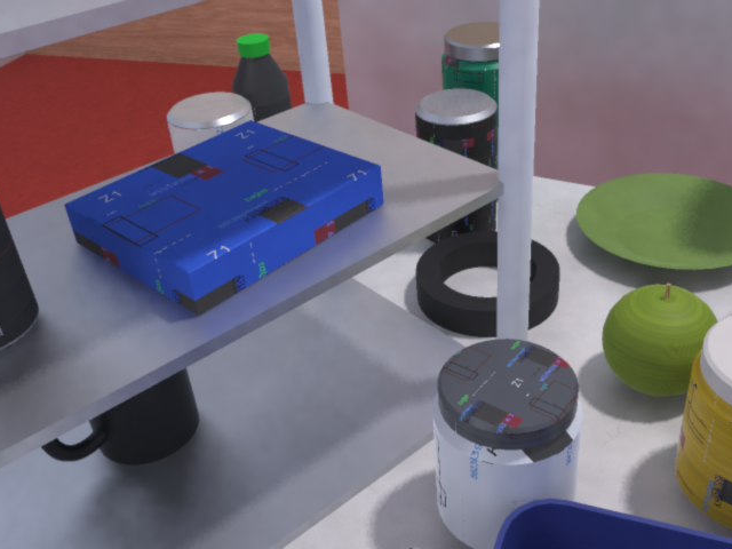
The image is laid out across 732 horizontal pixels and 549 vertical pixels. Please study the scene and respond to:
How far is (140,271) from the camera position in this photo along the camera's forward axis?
16.08 inches

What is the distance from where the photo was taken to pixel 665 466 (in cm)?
48.9

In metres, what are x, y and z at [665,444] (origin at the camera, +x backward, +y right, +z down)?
(-0.503, 0.184, 0.105)

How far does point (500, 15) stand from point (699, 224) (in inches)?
14.37

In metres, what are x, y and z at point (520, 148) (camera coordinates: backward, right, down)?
(-0.452, 0.085, -0.070)

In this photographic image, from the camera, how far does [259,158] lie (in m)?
0.46

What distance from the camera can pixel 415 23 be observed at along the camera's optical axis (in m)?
0.98

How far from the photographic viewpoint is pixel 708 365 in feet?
1.38

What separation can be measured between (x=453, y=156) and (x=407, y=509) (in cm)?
21.3

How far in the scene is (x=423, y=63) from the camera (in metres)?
1.00

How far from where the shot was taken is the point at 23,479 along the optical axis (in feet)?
1.69

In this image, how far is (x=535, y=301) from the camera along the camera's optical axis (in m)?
0.59

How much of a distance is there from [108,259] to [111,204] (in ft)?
0.09

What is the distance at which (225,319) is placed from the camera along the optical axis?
15.03 inches

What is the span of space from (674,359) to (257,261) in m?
0.27

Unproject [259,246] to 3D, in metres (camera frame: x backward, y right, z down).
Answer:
(-0.398, -0.052, -0.014)

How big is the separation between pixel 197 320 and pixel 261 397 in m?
0.19
